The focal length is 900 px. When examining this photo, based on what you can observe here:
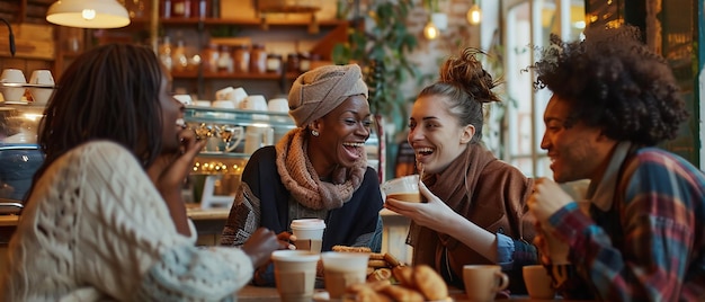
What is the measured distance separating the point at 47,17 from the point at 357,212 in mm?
2526

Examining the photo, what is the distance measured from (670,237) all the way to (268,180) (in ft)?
5.44

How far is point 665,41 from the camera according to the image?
11.9 feet

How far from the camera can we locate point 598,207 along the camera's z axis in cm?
221

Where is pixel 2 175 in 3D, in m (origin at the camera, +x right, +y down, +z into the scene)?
(-1.54, 0.11, 3.96)

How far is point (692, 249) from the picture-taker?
211cm

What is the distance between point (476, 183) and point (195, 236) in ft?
4.27

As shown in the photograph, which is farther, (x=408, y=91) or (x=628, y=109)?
(x=408, y=91)

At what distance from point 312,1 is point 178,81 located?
6.99 ft

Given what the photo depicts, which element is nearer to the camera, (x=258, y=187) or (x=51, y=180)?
(x=51, y=180)

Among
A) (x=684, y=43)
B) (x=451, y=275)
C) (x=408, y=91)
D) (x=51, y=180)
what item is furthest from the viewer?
(x=408, y=91)

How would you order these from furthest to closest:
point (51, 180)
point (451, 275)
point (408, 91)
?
point (408, 91) → point (451, 275) → point (51, 180)

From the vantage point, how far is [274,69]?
8.59m

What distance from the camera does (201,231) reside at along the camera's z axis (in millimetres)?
4723

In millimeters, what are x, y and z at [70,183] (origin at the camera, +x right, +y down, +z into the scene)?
(-579, 66, 1847)

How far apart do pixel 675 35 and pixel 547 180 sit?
5.58ft

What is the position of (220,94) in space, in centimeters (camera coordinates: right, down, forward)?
(-74, -32, 502)

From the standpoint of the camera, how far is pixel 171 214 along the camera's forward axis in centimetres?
218

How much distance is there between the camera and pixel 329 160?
11.2 feet

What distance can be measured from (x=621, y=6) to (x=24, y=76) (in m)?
2.70

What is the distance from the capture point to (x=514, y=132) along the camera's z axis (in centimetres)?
777

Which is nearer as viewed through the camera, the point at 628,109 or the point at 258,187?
the point at 628,109

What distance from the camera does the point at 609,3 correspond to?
395cm
